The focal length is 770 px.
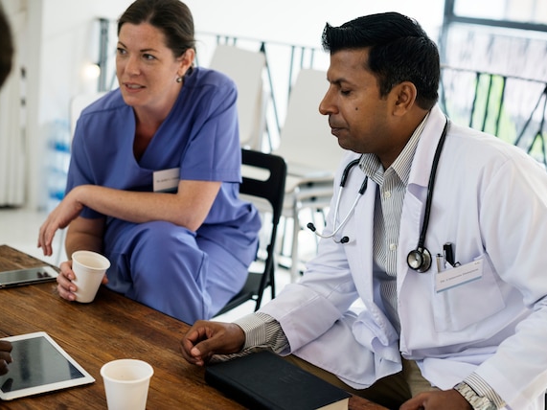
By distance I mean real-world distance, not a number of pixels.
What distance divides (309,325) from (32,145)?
3096mm

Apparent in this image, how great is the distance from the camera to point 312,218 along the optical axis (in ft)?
14.6

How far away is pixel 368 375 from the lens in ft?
5.39

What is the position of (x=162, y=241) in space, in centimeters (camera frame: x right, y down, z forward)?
(-28, 9, 196)

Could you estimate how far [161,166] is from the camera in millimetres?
2129

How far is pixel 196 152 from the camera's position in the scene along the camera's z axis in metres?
2.10

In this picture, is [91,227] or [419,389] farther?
[91,227]

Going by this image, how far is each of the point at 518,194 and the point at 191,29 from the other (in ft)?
3.57

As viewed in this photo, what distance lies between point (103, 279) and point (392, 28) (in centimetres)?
83

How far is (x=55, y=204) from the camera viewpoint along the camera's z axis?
175 inches

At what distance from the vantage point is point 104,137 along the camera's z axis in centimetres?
213

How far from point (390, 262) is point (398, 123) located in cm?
29

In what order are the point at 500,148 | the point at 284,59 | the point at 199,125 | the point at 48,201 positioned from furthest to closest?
the point at 284,59 > the point at 48,201 > the point at 199,125 > the point at 500,148

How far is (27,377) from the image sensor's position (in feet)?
4.15

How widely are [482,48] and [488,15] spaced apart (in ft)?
0.88

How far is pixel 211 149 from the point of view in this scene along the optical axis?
2.11 meters

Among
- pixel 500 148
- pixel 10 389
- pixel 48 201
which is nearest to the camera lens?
pixel 10 389

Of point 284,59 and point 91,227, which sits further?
point 284,59

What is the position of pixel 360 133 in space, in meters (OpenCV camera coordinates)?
(0.18, -0.15, 1.58)

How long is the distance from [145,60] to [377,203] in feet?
2.54

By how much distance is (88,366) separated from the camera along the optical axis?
1344 mm

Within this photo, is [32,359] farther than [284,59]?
No

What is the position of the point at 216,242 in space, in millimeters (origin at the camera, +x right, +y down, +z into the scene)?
(-165, 108, 2213)
